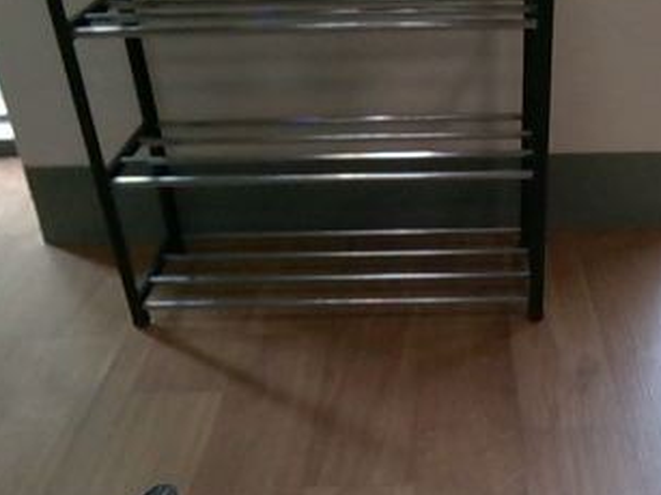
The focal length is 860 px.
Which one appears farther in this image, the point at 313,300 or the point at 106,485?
the point at 313,300

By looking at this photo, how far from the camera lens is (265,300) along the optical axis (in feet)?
3.670

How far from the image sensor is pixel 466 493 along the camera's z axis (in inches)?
30.61

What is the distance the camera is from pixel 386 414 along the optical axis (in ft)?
2.933

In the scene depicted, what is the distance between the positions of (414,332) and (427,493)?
0.908 feet

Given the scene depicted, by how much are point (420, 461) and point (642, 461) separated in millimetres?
217

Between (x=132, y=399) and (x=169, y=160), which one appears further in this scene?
(x=169, y=160)

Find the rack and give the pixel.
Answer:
(317,59)

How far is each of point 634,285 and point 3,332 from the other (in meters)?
0.789

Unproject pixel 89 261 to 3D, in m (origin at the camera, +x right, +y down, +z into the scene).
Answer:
(-0.328, 0.023, 1.256)

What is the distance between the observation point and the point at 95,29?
3.239ft

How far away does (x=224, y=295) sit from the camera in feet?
3.752

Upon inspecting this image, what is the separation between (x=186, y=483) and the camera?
0.832 meters

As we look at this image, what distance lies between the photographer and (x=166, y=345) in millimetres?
1048

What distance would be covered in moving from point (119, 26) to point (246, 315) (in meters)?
0.358

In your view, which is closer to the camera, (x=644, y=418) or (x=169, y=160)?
(x=644, y=418)

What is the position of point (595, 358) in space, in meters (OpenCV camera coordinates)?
(0.303, 0.127, 0.948)

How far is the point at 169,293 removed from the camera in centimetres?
116.2
